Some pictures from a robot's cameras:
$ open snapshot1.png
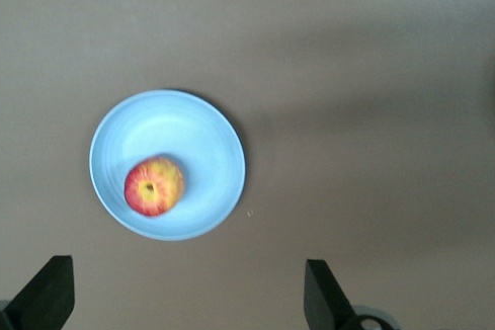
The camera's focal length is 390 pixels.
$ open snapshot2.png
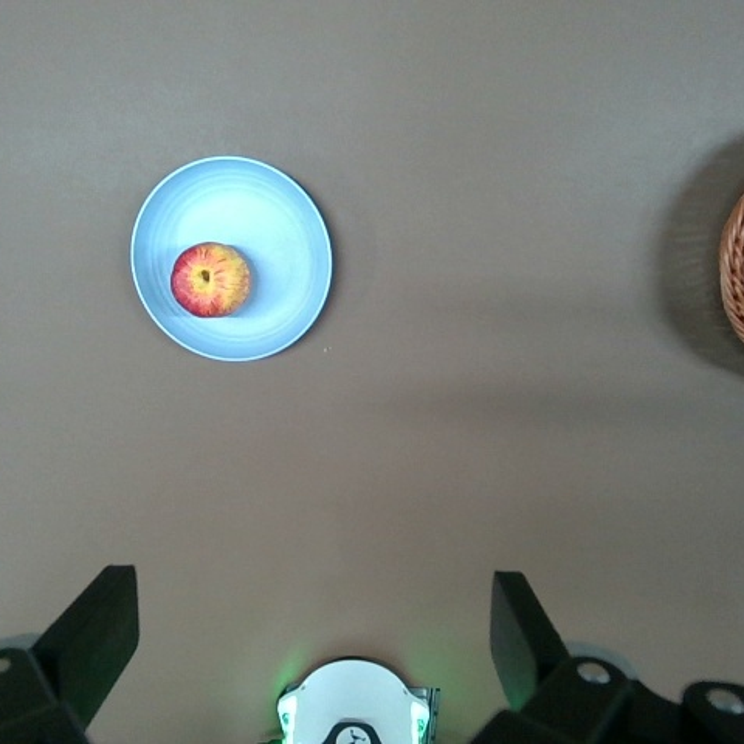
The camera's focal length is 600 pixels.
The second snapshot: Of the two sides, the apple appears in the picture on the left.
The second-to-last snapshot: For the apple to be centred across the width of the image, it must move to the right.
